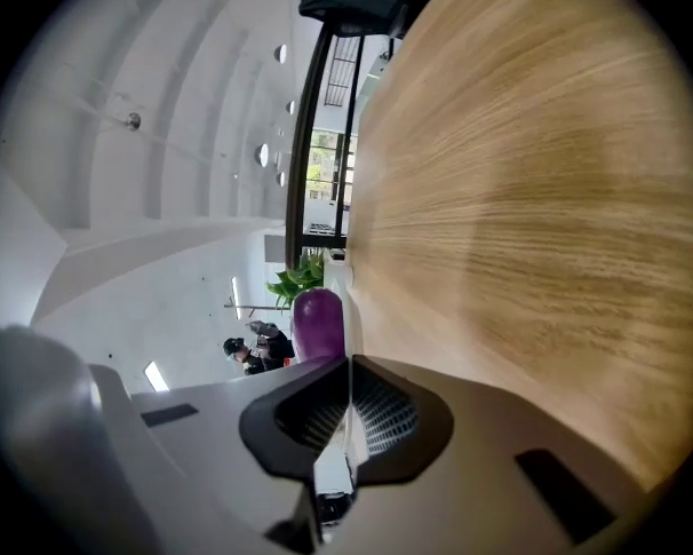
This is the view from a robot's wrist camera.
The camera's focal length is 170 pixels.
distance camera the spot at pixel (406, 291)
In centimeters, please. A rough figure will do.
24 cm.
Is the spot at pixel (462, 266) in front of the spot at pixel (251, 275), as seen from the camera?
Yes.
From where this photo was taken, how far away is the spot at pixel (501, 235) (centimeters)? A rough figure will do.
10 cm.
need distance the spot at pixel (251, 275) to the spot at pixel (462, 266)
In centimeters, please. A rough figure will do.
549 cm.
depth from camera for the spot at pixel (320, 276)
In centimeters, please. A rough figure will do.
49 cm.
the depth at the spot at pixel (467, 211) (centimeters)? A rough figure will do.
13 cm.
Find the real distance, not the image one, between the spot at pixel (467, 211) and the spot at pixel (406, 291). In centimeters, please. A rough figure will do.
14 cm.
